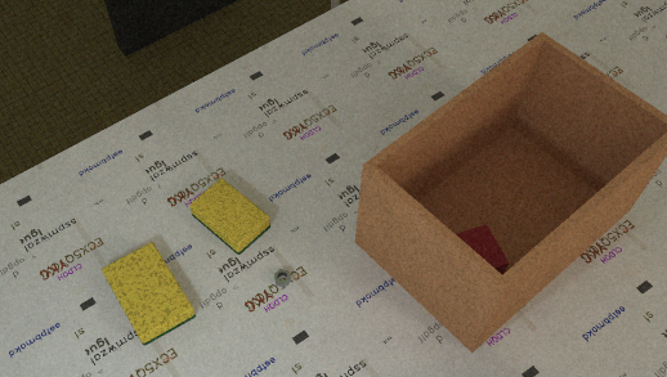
Pixel (540, 108) is how far from the camera? Report lengths in cm.
approximately 101.9 cm
What's the range from the camera to pixel (180, 281)? Report lengths in cm.
approximately 93.8 cm
How distant is the sponge at (229, 216) from pixel (428, 185)? Report lengths in cm.
approximately 26.1 cm
I wonder if the sponge at (229, 216) is further away from the camera than pixel (654, 93). Write 1 for yes and 0 for no.
0
What's the depth to pixel (559, 157)? Report lengths in cm.
approximately 104.5 cm
